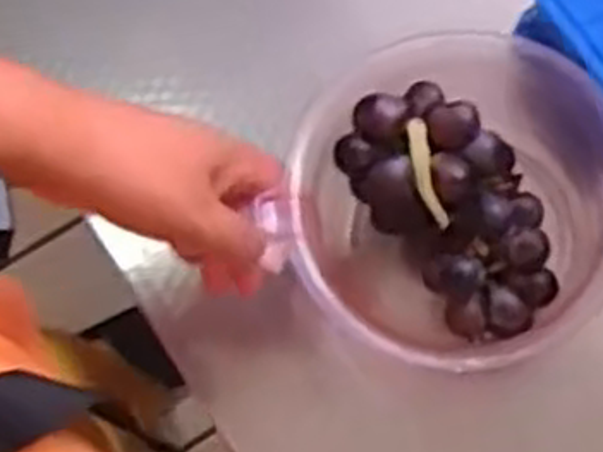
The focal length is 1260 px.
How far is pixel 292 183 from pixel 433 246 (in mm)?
80

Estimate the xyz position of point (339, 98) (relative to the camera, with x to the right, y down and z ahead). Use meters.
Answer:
(0.019, -0.063, 0.627)

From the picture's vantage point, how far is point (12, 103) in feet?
1.665

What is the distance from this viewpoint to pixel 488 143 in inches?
23.79

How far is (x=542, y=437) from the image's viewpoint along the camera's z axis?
72.4cm

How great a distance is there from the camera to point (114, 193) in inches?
21.23

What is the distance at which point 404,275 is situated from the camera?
0.688 meters

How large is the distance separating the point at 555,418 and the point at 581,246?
11.6 centimetres

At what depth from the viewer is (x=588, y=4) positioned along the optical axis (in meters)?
0.626

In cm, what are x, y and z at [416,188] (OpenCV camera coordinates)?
(5.5, -1.8, 59.9)

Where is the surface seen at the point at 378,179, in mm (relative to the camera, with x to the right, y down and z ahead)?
(38, -22, 606)

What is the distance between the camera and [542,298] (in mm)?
622

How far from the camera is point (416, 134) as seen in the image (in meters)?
0.600

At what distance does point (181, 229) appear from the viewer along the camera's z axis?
56.1 centimetres
